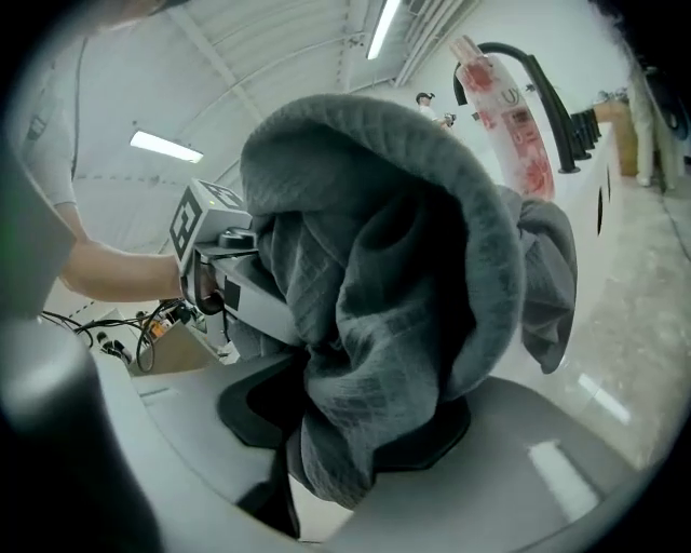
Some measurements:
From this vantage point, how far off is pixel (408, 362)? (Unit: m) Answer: 0.05
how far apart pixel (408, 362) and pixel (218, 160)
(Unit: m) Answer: 3.81
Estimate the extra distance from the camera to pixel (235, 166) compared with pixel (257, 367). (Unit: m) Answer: 2.45
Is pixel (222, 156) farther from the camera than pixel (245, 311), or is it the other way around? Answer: pixel (222, 156)
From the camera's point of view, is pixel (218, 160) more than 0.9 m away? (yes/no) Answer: Yes.
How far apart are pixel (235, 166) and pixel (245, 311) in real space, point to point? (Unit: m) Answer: 3.84
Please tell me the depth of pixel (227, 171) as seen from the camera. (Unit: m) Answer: 2.48
